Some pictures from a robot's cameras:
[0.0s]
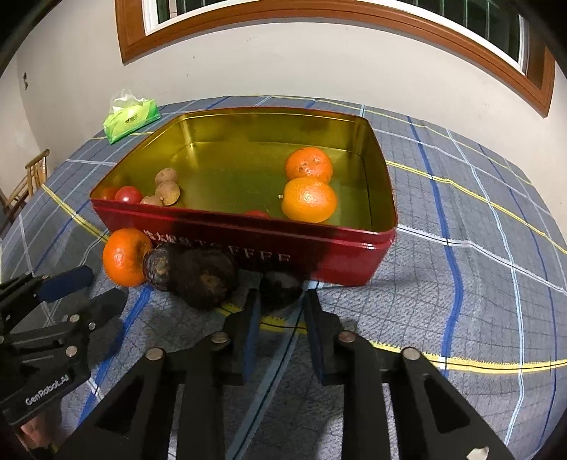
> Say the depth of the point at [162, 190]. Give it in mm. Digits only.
170
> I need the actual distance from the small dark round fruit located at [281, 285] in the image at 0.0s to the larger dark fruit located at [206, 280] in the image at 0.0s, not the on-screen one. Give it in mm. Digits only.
41
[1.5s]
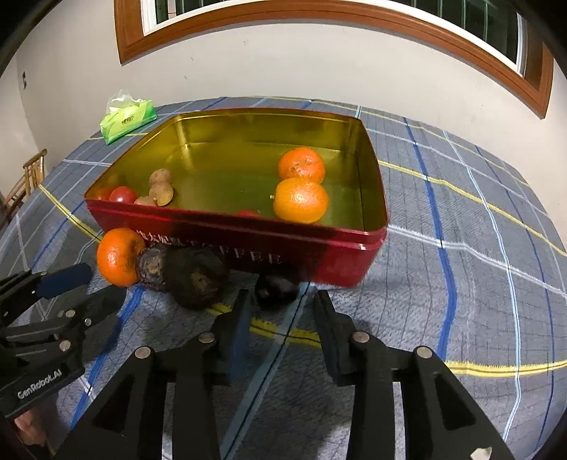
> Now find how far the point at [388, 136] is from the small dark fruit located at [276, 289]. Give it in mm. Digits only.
315
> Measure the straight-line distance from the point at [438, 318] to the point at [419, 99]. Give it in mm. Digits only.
585
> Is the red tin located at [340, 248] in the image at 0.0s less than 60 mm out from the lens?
no
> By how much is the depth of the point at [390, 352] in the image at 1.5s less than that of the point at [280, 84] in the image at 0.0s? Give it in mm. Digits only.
434
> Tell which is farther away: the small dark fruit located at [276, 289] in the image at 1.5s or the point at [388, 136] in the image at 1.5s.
point at [388, 136] in the image at 1.5s
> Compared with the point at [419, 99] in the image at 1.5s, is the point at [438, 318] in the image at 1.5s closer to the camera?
yes
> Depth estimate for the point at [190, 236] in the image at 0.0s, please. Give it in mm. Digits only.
125
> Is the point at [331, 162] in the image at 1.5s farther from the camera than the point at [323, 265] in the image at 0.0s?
yes
